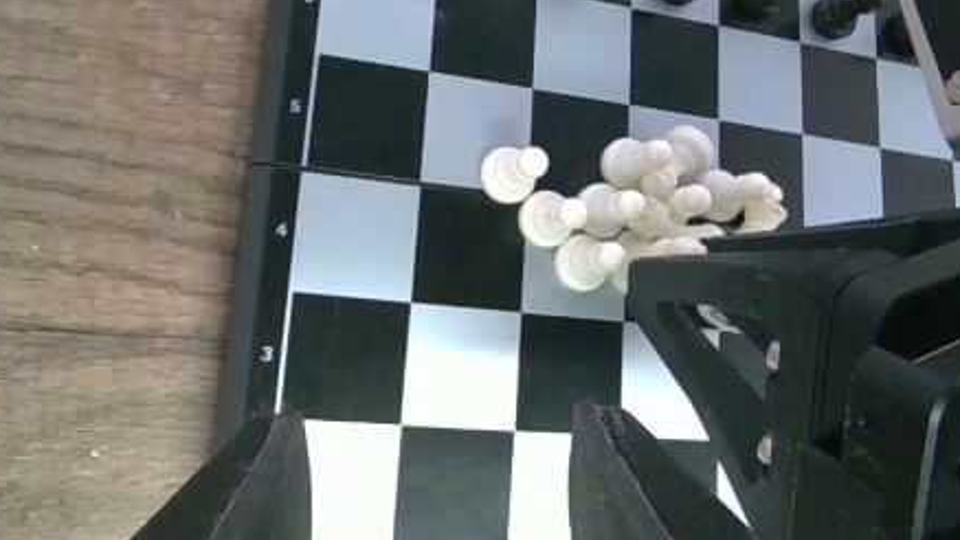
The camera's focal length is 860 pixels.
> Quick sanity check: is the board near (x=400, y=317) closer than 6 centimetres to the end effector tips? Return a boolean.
False
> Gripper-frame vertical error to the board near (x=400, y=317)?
Down 6.6 centimetres
